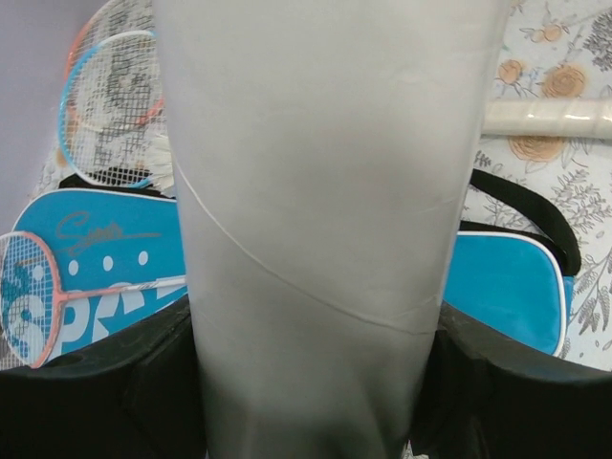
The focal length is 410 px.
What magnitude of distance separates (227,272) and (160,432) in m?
0.035

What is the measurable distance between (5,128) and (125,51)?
20.7 centimetres

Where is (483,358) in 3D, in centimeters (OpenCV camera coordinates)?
(3.2, 2.3, 7.3)

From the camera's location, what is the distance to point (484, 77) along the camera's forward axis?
0.060 meters

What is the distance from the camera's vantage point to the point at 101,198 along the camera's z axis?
1.680 feet

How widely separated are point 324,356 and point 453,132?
43 mm

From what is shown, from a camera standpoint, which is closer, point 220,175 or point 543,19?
point 220,175

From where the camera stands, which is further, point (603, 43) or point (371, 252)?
point (603, 43)

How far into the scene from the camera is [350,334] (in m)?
0.071

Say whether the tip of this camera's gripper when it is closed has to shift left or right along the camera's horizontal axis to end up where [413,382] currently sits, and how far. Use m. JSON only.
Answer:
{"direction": "right", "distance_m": 0.020}

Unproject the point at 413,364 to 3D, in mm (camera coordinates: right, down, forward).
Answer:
(23, 28, 85)

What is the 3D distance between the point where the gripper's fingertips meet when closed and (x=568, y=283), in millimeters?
210

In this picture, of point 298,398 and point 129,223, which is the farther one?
point 129,223

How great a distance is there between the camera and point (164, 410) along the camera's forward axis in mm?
79

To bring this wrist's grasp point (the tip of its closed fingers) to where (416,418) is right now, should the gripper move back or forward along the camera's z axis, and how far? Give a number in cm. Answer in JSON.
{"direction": "back", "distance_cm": 4.3}

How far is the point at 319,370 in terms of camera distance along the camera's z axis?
74 millimetres

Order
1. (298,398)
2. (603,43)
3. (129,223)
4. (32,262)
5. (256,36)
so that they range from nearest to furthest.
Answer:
(256,36) < (298,398) < (603,43) < (129,223) < (32,262)

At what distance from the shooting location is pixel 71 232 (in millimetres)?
540

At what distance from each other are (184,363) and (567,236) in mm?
275

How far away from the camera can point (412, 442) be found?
0.362 ft

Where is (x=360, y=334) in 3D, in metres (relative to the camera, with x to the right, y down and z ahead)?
(0.010, 0.018, 0.072)

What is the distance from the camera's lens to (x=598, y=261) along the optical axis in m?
0.272

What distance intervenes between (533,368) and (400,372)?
25mm

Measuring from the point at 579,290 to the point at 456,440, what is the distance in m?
0.256

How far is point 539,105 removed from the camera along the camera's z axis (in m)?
0.281

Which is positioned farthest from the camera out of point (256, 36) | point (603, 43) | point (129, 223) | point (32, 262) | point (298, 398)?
point (32, 262)

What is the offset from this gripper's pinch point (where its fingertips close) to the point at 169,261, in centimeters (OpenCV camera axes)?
(-15.2, 1.5, 30.3)
